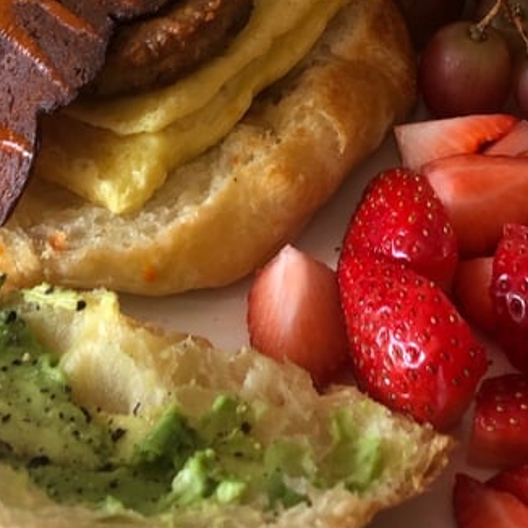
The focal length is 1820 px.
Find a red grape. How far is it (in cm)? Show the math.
Pixel: (464, 70)
Edges: (426, 104), (502, 38)
Size in pixels = √((502 − 426)² + (104 − 38)²) = 101 px
Real size ≈ 2.0 cm
Depth = focal length × real size ÷ size in pixels = 1820 × 2.0 ÷ 101 = 36.0 cm
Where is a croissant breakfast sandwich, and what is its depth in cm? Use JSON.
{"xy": [144, 85], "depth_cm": 33.9}
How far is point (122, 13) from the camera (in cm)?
33.2
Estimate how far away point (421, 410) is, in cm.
30.4
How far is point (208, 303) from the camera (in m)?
0.34
